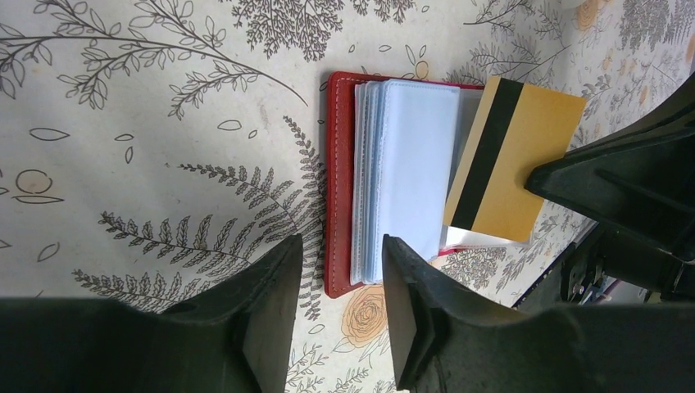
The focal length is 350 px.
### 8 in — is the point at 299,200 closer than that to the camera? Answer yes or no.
Yes.

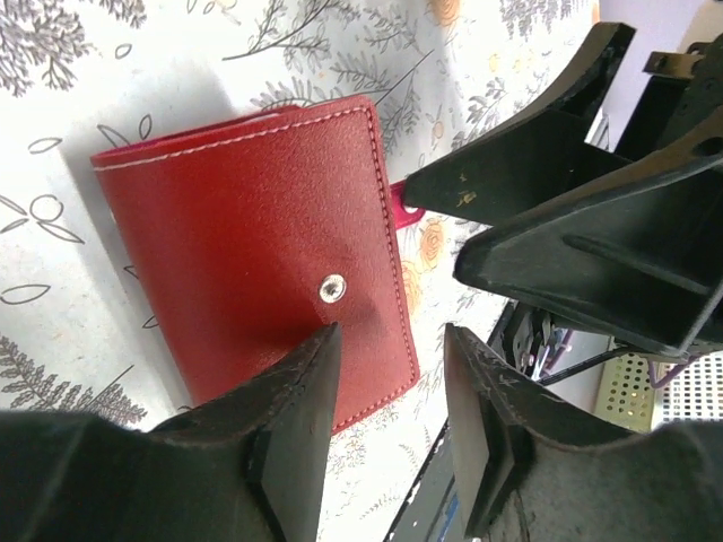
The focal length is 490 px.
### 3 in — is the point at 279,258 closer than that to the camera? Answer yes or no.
No.

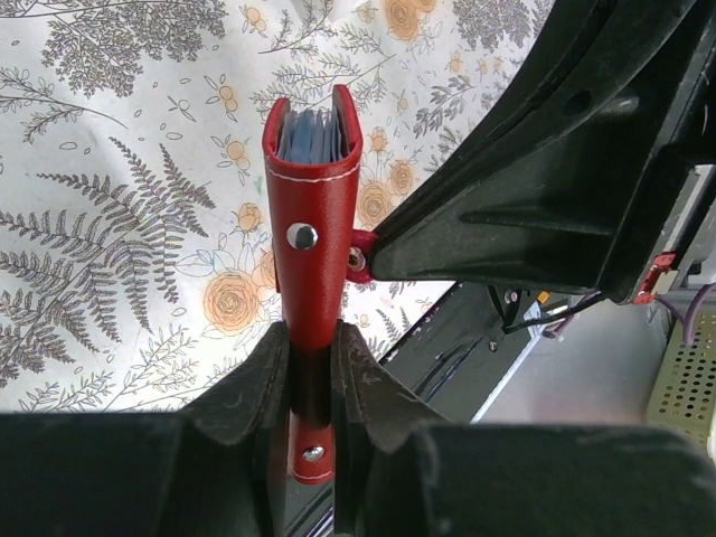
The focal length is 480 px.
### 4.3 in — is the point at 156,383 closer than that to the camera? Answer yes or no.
No.

